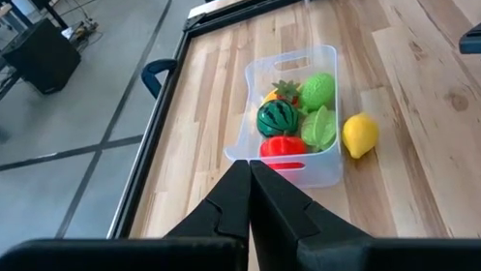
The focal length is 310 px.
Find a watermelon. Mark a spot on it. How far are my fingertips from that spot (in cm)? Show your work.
Where the fingertips would meet: at (254, 176), depth ≈ 11.0 cm
Watermelon: at (277, 113), depth ≈ 43.7 cm
Ahead = object depth - fingertip depth = 43.7 - 11.0 = 32.7 cm
Right of the fingertips ≈ 6.2 cm
Down from the fingertips ≈ -3.0 cm
Distance = √(ahead² + right² + down²) = √(32.7² + 6.2² + (-3.0)²) = 33.4 cm
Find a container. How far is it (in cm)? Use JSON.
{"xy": [292, 66], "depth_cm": 57.8}
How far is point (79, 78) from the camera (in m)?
2.917
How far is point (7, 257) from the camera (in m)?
0.034
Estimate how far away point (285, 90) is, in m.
0.498
